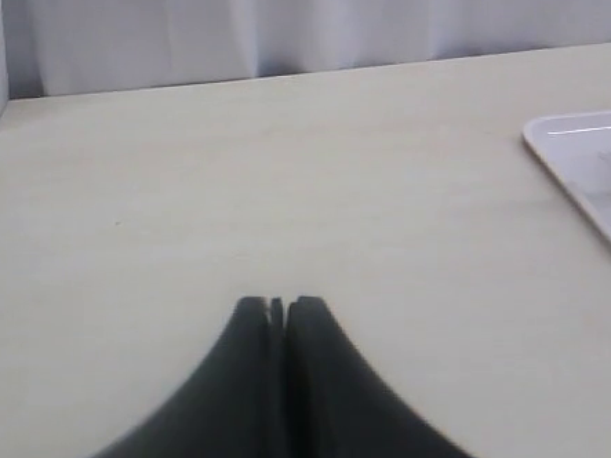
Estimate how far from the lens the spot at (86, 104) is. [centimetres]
Roughly 65.9 centimetres
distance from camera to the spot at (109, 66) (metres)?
Roughly 0.669 metres
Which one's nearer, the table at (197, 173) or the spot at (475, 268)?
The spot at (475, 268)
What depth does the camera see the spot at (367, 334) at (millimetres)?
Roughly 385 millimetres
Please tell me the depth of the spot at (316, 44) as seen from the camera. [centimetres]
Roughly 67.4 centimetres
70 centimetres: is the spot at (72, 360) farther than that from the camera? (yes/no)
No
